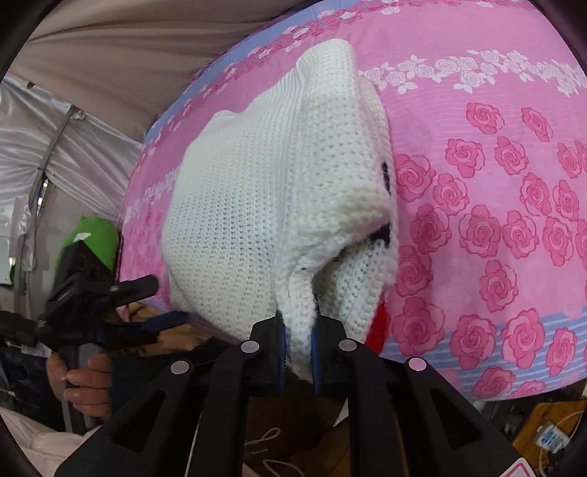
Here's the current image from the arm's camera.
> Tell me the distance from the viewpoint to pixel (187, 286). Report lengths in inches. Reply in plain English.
That's 6.3 in.
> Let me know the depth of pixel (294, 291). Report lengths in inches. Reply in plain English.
Its depth is about 4.0 in.
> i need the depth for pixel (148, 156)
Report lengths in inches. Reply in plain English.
Approximately 24.1 in.
